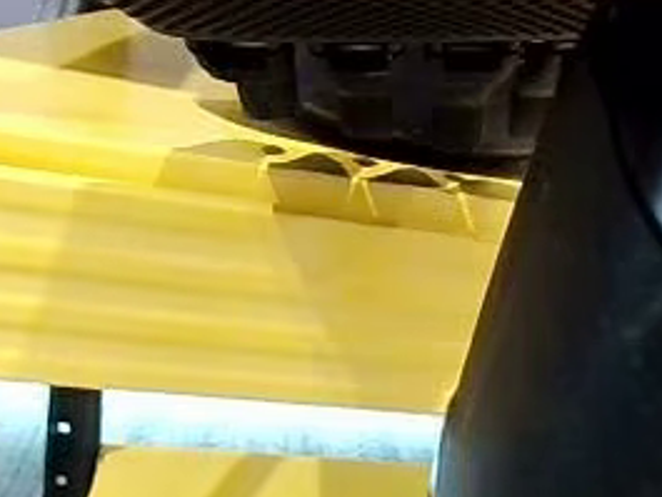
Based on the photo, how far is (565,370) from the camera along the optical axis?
0.260ft

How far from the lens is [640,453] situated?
0.249ft

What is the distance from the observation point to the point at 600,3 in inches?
2.79

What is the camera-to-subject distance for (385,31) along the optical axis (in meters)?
0.09

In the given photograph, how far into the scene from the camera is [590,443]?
0.259 feet

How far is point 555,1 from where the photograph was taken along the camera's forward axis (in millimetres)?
72

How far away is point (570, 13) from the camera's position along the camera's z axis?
0.08m

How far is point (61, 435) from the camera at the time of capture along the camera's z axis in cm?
80.7

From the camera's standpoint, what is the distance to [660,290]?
68 millimetres
